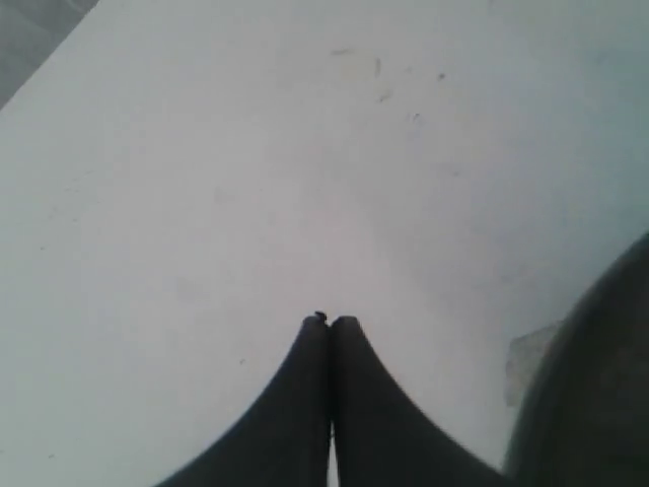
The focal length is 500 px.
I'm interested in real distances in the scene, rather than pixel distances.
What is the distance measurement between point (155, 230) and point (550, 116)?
0.23m

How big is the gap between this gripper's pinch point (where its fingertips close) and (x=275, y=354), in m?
0.12

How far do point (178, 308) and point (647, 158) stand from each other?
23.3 cm

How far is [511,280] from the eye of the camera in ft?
0.66

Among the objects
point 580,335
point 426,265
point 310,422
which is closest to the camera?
point 310,422

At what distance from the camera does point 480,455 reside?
187mm

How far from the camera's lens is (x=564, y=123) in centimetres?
20.7

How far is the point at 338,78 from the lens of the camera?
275mm

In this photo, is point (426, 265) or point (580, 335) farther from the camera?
point (426, 265)

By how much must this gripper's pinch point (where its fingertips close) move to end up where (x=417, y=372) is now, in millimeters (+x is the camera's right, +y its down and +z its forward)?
(37, 31, 87)

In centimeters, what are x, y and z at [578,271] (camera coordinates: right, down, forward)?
(9.6, 1.9, 18.9)

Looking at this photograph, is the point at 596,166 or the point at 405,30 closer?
the point at 596,166

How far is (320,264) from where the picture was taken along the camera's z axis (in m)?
0.24

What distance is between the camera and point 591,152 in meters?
0.20

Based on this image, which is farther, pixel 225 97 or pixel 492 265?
pixel 225 97

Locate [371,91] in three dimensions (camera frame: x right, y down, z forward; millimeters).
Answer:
(25, -67, 260)

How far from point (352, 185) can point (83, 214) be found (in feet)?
0.68

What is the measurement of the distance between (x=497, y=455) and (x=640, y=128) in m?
0.13

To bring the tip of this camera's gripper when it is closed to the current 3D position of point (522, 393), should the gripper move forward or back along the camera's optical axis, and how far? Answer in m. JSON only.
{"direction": "forward", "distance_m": 0.067}

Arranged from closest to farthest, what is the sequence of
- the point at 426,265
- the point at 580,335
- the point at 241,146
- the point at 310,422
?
the point at 310,422, the point at 580,335, the point at 426,265, the point at 241,146

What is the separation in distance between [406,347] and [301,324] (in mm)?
51

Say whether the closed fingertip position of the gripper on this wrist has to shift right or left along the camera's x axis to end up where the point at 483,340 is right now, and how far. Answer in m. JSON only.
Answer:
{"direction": "right", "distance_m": 0.062}

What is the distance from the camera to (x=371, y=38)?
0.27m

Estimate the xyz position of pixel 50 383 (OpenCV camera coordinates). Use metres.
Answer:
(-0.166, 0.099, 0.308)

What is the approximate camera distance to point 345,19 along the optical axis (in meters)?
0.29

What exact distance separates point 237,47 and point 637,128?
23.5 cm

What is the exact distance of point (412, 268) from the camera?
22.2 centimetres
